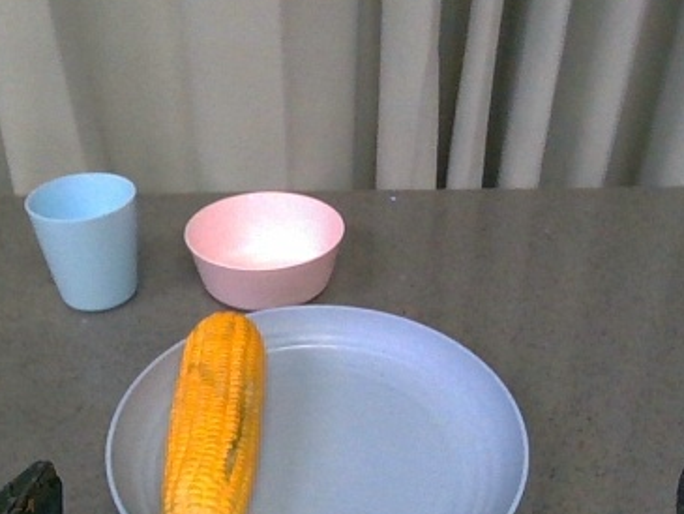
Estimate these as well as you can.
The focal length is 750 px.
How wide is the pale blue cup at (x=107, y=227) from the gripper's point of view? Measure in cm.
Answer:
Looks like 6.7 cm.
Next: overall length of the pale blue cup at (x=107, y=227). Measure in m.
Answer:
Roughly 0.103 m.
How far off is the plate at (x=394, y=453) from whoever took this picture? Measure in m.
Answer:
I'd say 0.417 m.
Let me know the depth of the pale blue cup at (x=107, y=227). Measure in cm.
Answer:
Its depth is about 50.5 cm.
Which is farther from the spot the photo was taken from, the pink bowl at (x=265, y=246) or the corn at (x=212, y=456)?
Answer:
That's the pink bowl.
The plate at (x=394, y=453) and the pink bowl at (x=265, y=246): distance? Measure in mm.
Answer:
Straight line: 241 mm.
